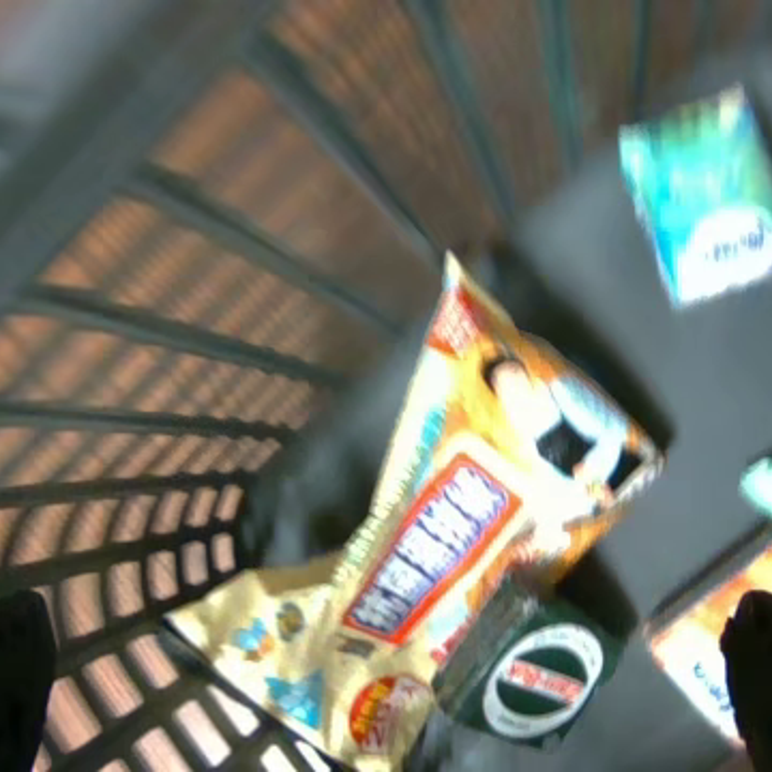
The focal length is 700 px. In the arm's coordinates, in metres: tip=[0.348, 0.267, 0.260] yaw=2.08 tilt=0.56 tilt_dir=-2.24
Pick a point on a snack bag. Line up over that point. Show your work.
Snack bag: at (517, 462)
Spot straight below the gripper: (490, 497)
Offset right in the image ≈ 0.011 m
Offset up in the image ≈ 0.014 m
Image right, in the arm's axes = (cos(yaw), sin(yaw)) = (cos(2.08), sin(2.08)) = (-0.487, 0.873)
Image up, in the arm's axes = (-sin(yaw), cos(yaw)) = (-0.873, -0.487)
Move = offset right × image right + offset up × image up = 0.011 × (-0.487, 0.873) + 0.014 × (-0.873, -0.487) = (-0.018, 0.003) m
Target = tip + move = (0.348, 0.267) + (-0.018, 0.003) = (0.330, 0.270) m
Distance to move = √((-0.018)² + 0.003²) = 0.018 m
Lined up before the move (within 0.02 m)? 0.018 < 0.02, so yes
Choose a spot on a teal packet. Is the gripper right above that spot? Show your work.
Teal packet: at (717, 215)
Spot straight below the gripper: (490, 497)
Offset right in the image ≈ 0.092 m
Offset up in the image ≈ 0.116 m
Image right, in the arm's axes = (cos(yaw), sin(yaw)) = (cos(2.08), sin(2.08)) = (-0.487, 0.873)
Image up, in the arm's axes = (-sin(yaw), cos(yaw)) = (-0.873, -0.487)
Move = offset right × image right + offset up × image up = 0.092 × (-0.487, 0.873) + 0.116 × (-0.873, -0.487) = (-0.146, 0.024) m
Target = tip + move = (0.348, 0.267) + (-0.146, 0.024) = (0.202, 0.291) m
Distance to move = √((-0.146)² + 0.024²) = 0.148 m
Lined up (within 0.02 m)? 0.148 ≥ 0.02, so no
